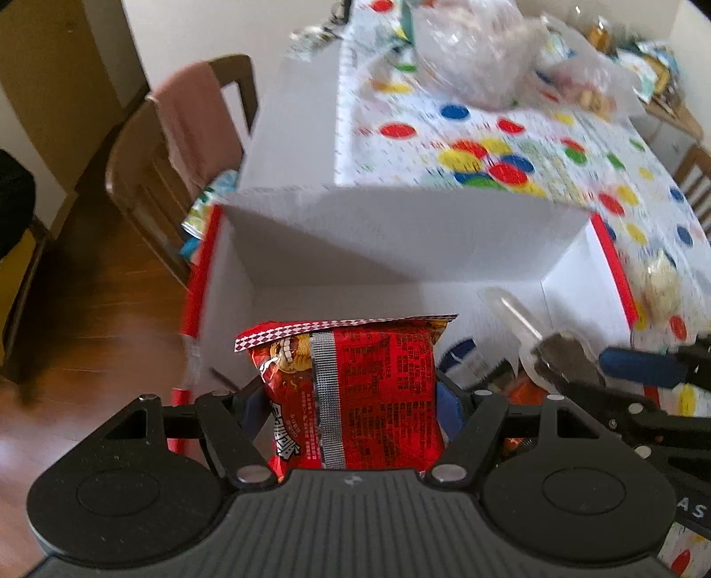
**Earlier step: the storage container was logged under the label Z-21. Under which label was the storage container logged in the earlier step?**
The storage container was logged under the label Z-21.

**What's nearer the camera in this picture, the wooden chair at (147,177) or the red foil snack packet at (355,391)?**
the red foil snack packet

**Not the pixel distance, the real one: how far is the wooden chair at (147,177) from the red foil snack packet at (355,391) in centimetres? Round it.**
about 50 centimetres

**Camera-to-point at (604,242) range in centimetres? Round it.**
about 18 centimetres

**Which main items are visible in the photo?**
Gripper, red packet, open white box, wooden chairs, dotted tablecloth, plastic bags

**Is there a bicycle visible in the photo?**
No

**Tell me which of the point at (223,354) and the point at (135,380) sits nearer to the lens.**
the point at (223,354)

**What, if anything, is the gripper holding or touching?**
The gripper is holding a shiny red packet between its jaws.

